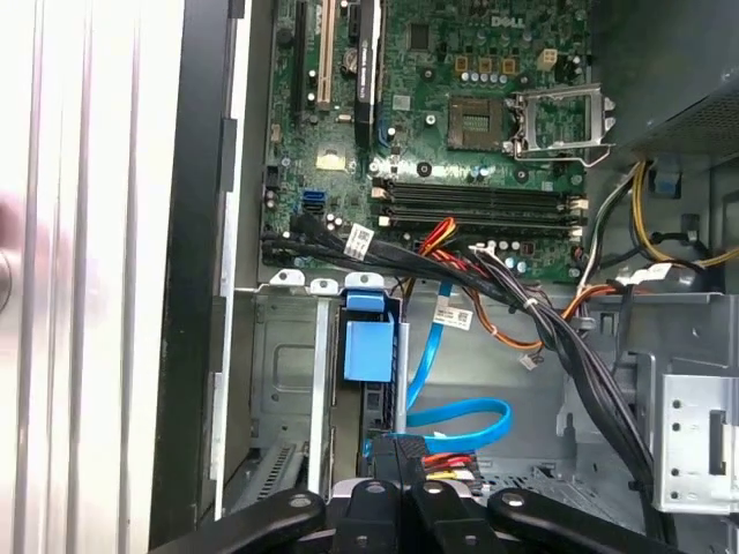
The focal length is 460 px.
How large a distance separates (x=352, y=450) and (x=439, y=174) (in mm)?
222

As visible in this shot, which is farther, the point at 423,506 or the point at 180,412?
the point at 180,412

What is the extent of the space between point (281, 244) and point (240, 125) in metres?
0.114

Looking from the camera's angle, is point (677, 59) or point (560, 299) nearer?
point (677, 59)

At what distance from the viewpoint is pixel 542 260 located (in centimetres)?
34.9

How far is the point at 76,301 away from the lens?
358 millimetres

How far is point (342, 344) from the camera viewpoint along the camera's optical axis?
8.14 inches

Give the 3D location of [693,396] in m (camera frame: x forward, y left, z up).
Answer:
(0.202, -0.145, -0.051)

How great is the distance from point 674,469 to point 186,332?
0.219 metres

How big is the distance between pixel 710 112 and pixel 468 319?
0.182 meters

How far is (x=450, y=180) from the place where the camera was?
35.0 cm

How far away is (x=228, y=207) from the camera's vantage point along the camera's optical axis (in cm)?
19.4

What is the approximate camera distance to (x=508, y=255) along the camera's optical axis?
345 millimetres

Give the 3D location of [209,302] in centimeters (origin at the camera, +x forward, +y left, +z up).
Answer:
(18.7, 6.4, -0.9)

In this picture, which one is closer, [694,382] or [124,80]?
[694,382]

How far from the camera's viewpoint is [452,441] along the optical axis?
0.218 m

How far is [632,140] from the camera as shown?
0.306 m

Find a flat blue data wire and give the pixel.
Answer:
(490, 435)

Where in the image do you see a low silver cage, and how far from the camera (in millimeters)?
(283, 382), 354 millimeters
